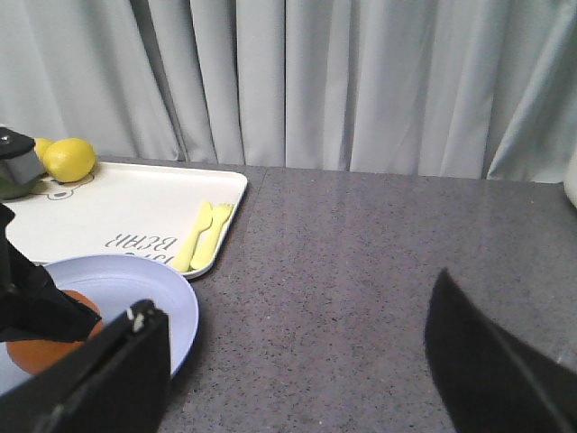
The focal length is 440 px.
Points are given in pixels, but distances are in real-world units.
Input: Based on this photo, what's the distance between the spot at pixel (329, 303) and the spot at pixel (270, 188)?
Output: ~10.5 inches
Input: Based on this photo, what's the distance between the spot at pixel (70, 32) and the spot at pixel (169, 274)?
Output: ~17.6 inches
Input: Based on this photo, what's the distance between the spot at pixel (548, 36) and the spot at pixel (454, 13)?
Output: ~5.3 inches
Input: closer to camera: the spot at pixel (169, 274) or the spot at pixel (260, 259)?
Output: the spot at pixel (169, 274)
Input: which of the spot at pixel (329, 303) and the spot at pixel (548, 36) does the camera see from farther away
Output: the spot at pixel (548, 36)
